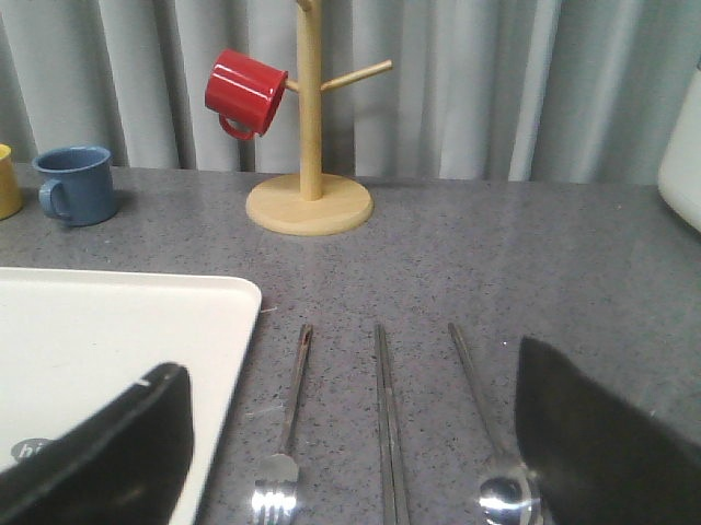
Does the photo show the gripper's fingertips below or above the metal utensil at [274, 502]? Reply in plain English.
The gripper's fingertips appear above the metal utensil at [274, 502] in the photo.

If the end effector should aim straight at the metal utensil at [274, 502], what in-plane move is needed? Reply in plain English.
Needs 1.8 inches to the left and 6.7 inches down to point at the metal utensil at [274, 502].

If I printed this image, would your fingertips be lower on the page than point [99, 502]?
No.

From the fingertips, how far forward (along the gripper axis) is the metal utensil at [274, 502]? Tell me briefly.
I'd say 5.5 inches.

